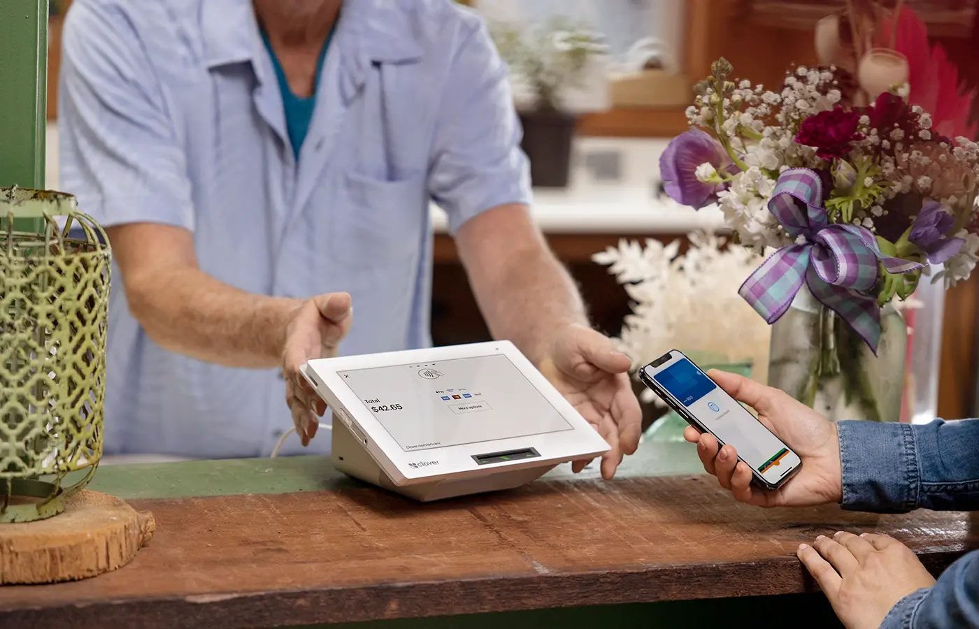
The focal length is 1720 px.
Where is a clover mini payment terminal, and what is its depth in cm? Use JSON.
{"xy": [449, 421], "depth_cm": 125.0}
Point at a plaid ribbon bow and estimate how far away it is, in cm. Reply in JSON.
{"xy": [820, 261], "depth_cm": 125.5}
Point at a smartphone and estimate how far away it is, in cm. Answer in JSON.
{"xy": [719, 418], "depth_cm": 123.6}
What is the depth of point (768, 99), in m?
1.287
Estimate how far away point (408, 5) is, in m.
1.864
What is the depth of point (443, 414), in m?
1.254
